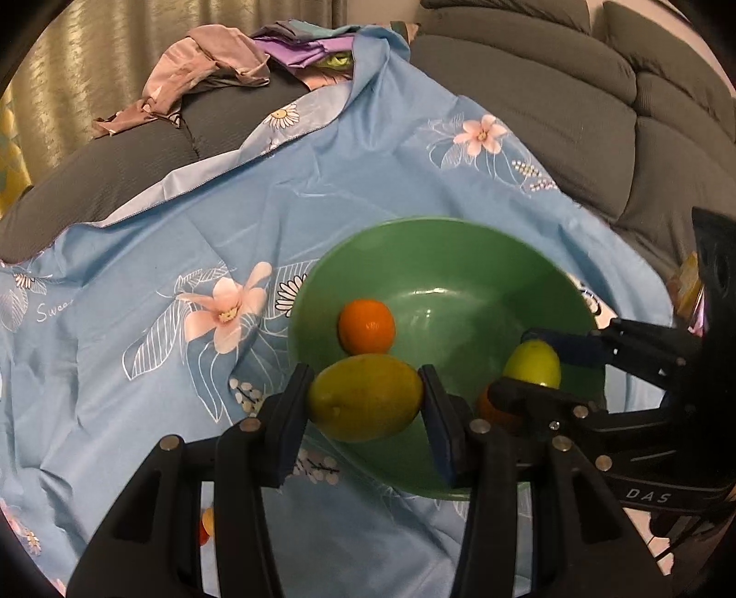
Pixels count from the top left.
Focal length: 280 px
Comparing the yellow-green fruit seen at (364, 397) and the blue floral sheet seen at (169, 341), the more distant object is the blue floral sheet.
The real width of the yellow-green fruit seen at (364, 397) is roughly 4.2 cm.
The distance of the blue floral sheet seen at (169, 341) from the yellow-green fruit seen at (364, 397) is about 21.0 cm.
